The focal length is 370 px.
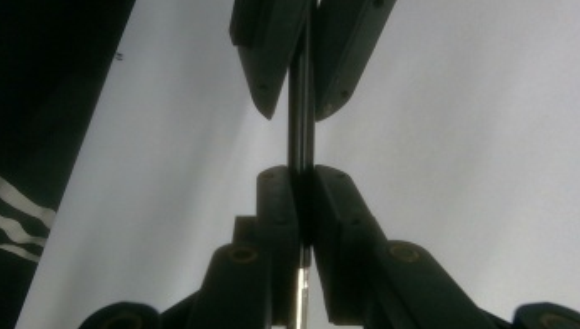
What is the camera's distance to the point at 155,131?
0.154 meters

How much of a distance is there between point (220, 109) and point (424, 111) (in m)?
0.101

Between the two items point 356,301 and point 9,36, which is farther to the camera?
point 9,36

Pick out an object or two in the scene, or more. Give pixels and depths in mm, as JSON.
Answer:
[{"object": "thin black rod", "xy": [300, 120], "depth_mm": 95}]

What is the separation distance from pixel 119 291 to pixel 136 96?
8.7cm

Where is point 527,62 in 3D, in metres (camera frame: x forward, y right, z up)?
(0.198, 0.123, 0.053)

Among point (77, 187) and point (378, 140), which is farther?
point (378, 140)

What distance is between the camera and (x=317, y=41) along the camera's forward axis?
107 mm

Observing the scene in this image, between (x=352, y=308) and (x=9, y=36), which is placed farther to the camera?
(x=9, y=36)

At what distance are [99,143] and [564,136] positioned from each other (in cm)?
23.9

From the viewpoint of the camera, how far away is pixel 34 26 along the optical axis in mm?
145

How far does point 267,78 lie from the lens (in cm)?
10.4

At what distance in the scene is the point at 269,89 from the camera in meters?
0.104

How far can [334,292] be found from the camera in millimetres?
75

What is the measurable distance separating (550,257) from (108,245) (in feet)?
0.788

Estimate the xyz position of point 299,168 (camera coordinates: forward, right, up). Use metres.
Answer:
(0.092, 0.002, -0.001)

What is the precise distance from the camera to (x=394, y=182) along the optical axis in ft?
0.613

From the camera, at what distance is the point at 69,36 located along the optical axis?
153 mm
